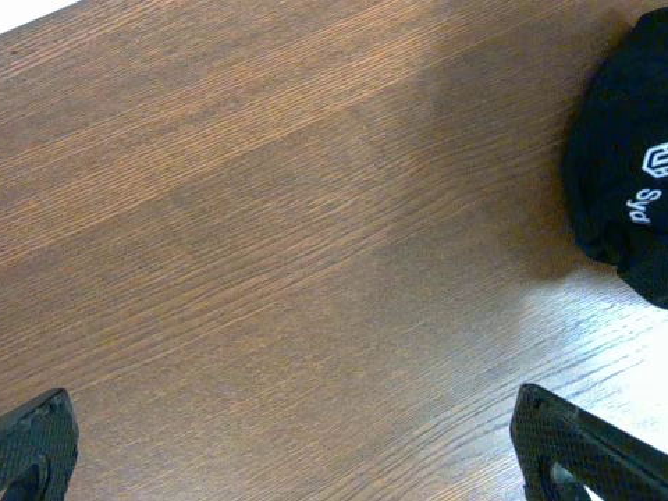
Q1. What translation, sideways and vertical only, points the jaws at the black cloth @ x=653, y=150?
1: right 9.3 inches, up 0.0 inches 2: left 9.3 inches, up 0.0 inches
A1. 1

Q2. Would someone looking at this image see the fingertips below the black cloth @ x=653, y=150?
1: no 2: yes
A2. 2

